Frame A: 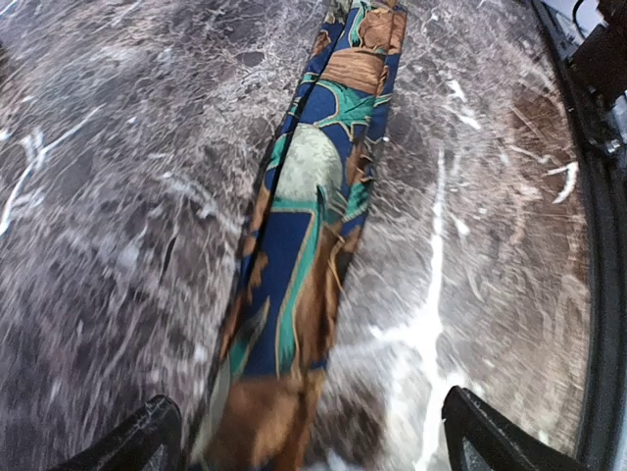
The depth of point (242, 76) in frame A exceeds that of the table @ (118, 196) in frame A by 3.5 cm.
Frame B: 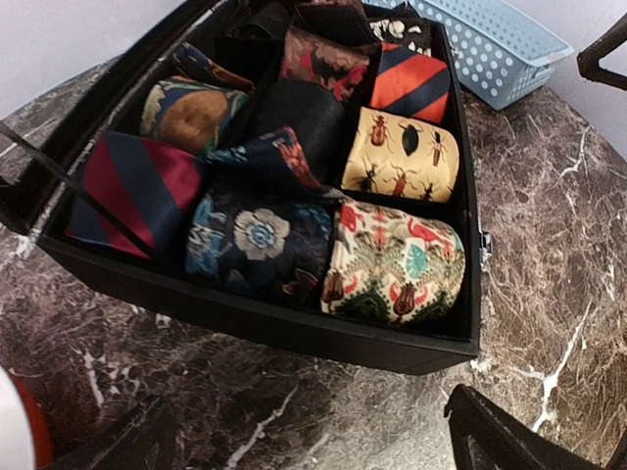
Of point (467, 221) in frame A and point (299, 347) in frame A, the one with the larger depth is point (467, 221) in frame A.
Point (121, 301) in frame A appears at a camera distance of 12.5 cm.
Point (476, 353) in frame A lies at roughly 13.4 cm from the camera.
